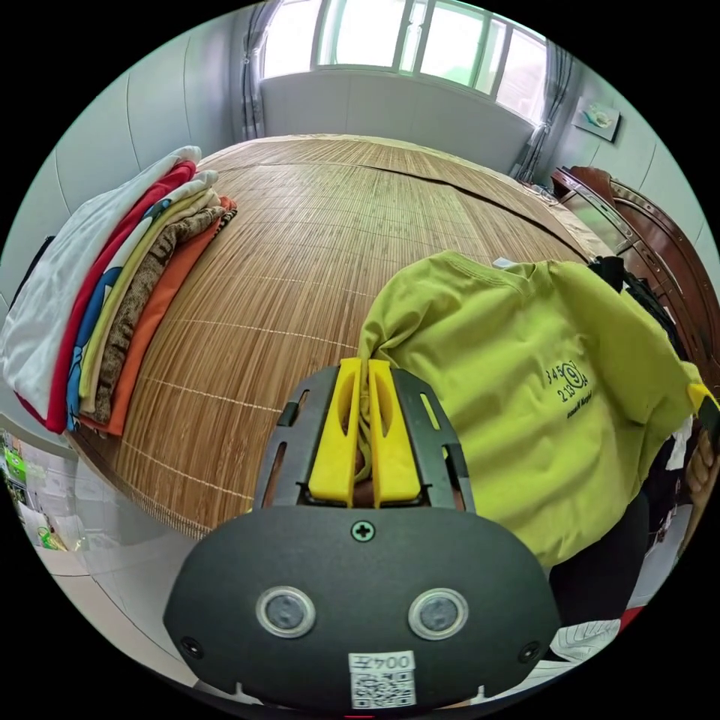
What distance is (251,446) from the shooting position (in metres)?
0.143

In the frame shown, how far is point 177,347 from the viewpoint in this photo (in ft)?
0.554

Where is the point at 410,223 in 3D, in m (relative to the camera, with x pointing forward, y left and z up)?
(0.315, -0.084, 0.249)

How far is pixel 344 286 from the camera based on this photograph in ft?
0.744

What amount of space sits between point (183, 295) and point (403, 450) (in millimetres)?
299

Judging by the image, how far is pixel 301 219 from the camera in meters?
0.286

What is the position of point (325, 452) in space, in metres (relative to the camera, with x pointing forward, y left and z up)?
(0.073, 0.014, -0.031)

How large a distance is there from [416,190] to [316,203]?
270 millimetres

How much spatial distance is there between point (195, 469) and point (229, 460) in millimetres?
34

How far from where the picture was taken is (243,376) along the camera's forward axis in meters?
0.167

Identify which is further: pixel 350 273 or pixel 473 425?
pixel 350 273

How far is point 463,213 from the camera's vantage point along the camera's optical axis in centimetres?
37.6

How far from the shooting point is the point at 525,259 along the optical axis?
1.099 feet

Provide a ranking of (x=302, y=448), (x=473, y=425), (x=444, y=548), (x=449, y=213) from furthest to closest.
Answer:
(x=449, y=213) > (x=473, y=425) > (x=302, y=448) > (x=444, y=548)

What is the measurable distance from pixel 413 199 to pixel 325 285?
35.1cm

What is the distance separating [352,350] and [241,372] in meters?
0.103

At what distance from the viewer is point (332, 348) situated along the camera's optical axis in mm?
190

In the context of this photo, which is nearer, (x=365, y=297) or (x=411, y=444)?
(x=411, y=444)

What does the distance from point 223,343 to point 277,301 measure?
70 mm

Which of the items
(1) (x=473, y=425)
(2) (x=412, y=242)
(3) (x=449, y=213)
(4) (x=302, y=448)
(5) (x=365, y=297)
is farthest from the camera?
(3) (x=449, y=213)

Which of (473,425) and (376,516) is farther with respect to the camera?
(473,425)

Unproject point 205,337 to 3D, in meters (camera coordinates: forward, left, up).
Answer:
(0.177, 0.158, 0.029)

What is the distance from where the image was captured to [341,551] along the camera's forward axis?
0.041 metres
